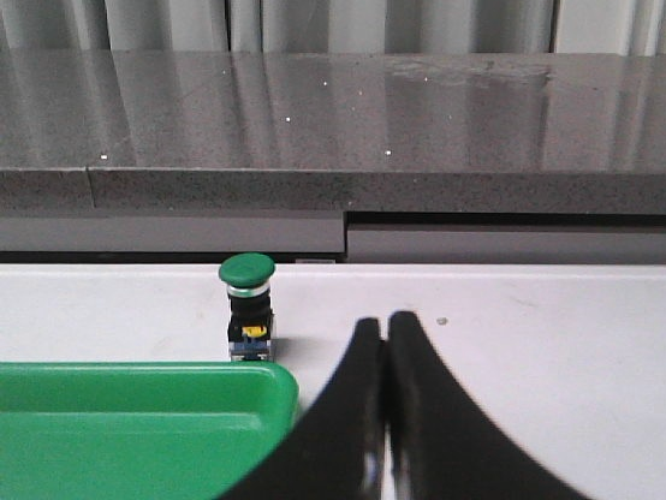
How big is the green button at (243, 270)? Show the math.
Real size ~ 3.7 cm
Opposite edges: (219, 270), (274, 270)
Size in the image = 274 - 219 = 55 px
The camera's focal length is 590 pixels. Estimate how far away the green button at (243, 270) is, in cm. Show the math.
Distance = focal length * real size / size in the image = 590 * 3.7 / 55 = 39.7 cm
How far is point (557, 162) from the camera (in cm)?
54.7
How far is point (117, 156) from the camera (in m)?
0.554
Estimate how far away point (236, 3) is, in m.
1.070
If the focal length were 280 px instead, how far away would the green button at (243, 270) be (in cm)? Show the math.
Distance = focal length * real size / size in the image = 280 * 3.7 / 55 = 18.8 cm
